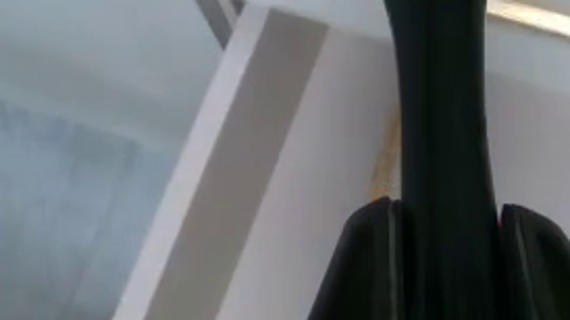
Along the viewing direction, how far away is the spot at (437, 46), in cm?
Close to 15.0 cm.
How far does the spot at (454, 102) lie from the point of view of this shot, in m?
0.146 m from the camera.
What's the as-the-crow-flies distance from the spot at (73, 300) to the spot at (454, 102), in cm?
About 94.5 cm.
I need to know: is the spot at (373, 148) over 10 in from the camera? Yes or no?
yes
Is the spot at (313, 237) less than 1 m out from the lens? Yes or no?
yes
